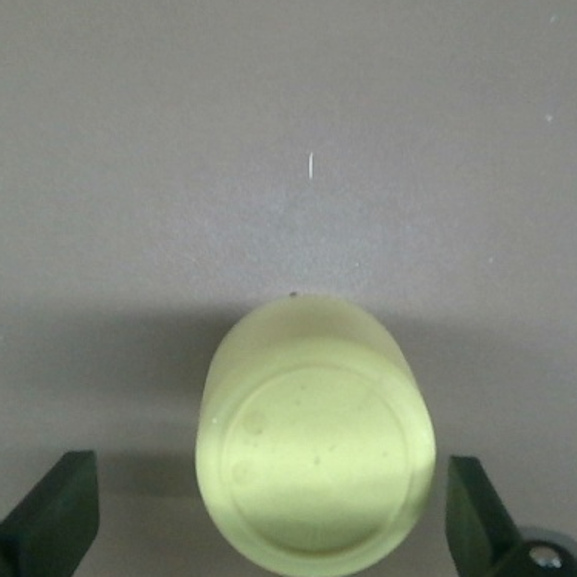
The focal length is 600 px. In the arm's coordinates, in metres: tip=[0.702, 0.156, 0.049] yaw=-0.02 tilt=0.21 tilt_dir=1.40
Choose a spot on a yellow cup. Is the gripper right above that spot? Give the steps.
Yellow cup: at (316, 450)
Spot straight below the gripper: (278, 469)
Gap right in the image ≈ 0.010 m
Gap up in the image ≈ 0.011 m
Image right, in the arm's axes = (cos(yaw), sin(yaw)) = (cos(-0.02), sin(-0.02)) = (1.000, -0.020)
Image up, in the arm's axes = (-sin(yaw), cos(yaw)) = (0.020, 1.000)
Move = gap right · image right + gap up · image up = 0.010 · (1.000, -0.020) + 0.011 · (0.020, 1.000) = (0.010, 0.011) m
Goal = tip + move = (0.702, 0.156) + (0.010, 0.011) = (0.712, 0.167) m
Length of the move = √(0.010² + 0.011²) = 0.015 m
Lined up (within 0.02 m)? 0.015 < 0.02, so yes
